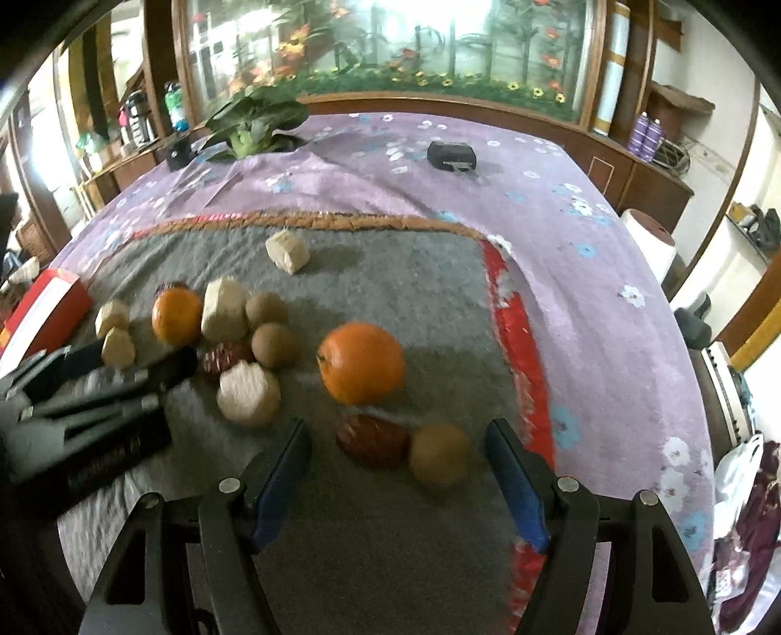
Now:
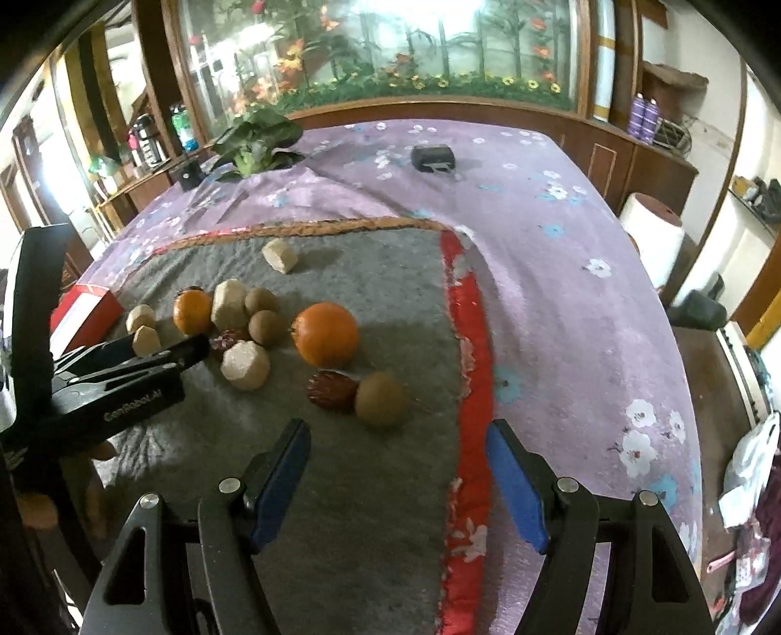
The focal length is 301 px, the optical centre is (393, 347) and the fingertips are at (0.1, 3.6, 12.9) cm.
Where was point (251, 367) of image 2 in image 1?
[259, 403]
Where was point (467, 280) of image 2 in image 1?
[514, 302]
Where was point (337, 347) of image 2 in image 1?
[380, 385]
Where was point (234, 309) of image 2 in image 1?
[230, 317]
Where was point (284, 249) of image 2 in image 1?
[295, 244]
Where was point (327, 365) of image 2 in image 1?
[363, 404]
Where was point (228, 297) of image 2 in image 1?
[223, 302]
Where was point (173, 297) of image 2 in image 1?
[152, 292]
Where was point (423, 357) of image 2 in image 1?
[475, 394]
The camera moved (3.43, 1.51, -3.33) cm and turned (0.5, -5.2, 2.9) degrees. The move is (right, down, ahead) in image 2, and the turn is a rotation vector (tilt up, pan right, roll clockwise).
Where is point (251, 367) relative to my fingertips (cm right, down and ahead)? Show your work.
Same point in image 1: (259, 403)
Lens distortion: too large to triangulate
Depth by eye ≈ 15.0 cm
Right of the camera ≈ -7.7 cm
Down from the camera ≈ 1.1 cm
Offset = (right, down, depth) - fingertips = (-7.7, 1.1, 15.0) - (0.1, 3.6, 12.9) = (-7.8, -2.5, 2.1) cm
Between the fingers? no
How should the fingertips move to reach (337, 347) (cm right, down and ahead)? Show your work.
Same point in image 1: (380, 385)
Lens distortion: small
With the camera's turn undone = (380, 385) rotated by (-0.5, 5.2, -2.9) degrees = (409, 388)
Parallax in x = 409 - 337 = 72 px
Pixels from centre = 409 - 393 = 16 px
Depth = (focal length * move right - pixels from centre * move ahead) / parallax = (301 * 3.43 - 16 * (-3.33)) / 72 = (1032.43 - (-53.28)) / 72 = 1085.71 / 72 = 15.1 cm
Right of the camera = (x - centre x) * depth / focal length = (337 - 393) * 15.1 / 301 = -2.8 cm
Down from the camera = (y - centre y) * depth / focal length = (347 - 347) * 15.1 / 301 = 0.0 cm
Offset = (right, down, depth) - fingertips = (-2.8, 0.0, 15.1) - (0.1, 3.6, 12.9) = (-2.9, -3.6, 2.2) cm
Between the fingers? no
